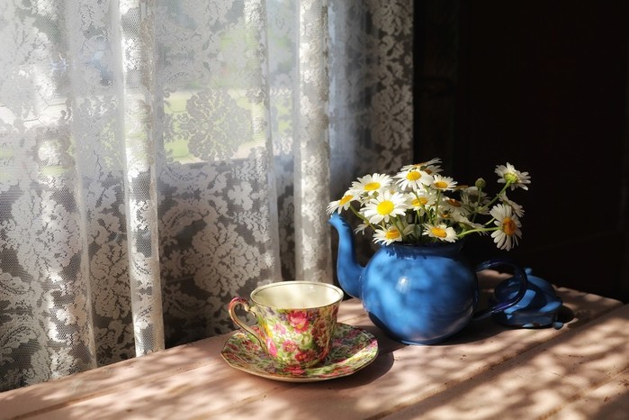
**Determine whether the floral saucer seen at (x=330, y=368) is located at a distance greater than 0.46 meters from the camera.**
Yep

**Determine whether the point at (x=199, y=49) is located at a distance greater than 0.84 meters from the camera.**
Yep

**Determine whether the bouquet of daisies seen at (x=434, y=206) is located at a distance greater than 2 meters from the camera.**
Nope

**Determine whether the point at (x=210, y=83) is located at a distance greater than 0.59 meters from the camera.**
Yep

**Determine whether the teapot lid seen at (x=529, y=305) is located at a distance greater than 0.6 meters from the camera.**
Yep

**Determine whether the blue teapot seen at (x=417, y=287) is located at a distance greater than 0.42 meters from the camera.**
Yep

